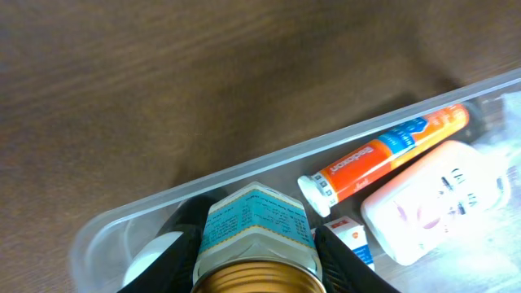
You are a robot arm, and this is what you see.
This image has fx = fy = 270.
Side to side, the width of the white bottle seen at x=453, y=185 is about 51 mm.
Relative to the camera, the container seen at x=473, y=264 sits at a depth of 240 mm.
